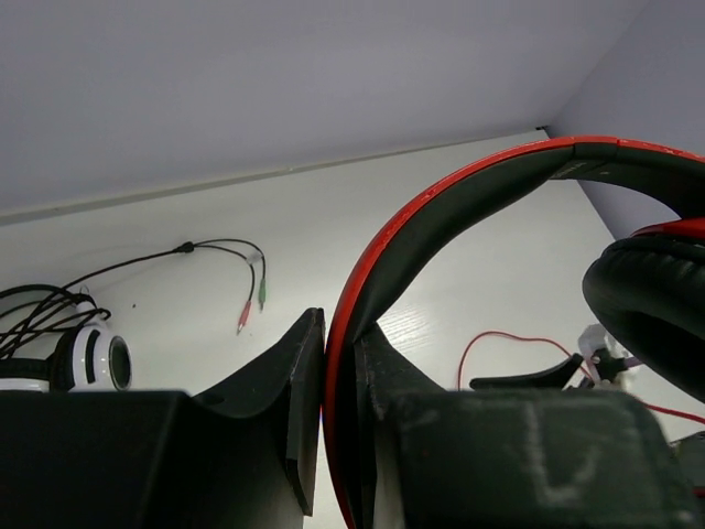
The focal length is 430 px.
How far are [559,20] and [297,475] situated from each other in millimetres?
736

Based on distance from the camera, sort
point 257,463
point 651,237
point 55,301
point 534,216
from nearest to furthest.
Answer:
point 257,463
point 651,237
point 55,301
point 534,216

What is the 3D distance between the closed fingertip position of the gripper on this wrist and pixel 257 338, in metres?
0.450

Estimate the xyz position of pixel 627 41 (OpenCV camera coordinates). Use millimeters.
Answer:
(441, -372, 692)

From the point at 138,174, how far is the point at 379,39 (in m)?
0.382

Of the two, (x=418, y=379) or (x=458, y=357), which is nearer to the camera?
(x=418, y=379)

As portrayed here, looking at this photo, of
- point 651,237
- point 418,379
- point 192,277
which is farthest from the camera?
point 192,277

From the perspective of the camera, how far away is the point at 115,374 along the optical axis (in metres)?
0.460

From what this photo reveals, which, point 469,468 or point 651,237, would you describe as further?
point 651,237

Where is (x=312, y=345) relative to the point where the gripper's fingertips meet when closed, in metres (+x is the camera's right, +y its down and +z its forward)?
(-0.005, 0.003, -0.040)

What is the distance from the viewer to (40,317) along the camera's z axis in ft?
1.684

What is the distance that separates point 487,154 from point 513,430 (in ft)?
2.751

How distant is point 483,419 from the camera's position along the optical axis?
32 millimetres

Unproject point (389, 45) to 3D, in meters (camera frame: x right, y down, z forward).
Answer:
(0.044, -0.293, 0.558)

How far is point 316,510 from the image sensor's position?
0.504 metres

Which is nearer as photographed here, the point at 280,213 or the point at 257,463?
the point at 257,463

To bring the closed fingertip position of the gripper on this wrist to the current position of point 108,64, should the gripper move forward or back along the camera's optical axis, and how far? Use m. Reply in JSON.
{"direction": "forward", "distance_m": 0.306}

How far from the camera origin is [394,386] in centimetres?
8.1

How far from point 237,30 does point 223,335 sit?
36.6 cm

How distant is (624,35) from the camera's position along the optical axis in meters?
0.694

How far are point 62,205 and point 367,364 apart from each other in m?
0.666

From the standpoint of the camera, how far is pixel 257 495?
0.197 ft

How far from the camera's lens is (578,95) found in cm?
79.8

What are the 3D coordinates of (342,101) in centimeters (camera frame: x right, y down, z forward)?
(-2.0, -24.4, 62.2)

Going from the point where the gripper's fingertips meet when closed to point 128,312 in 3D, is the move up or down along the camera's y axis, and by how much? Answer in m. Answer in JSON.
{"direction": "down", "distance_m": 0.038}

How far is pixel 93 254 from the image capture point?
0.580 m

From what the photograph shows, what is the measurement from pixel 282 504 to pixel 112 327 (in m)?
0.560
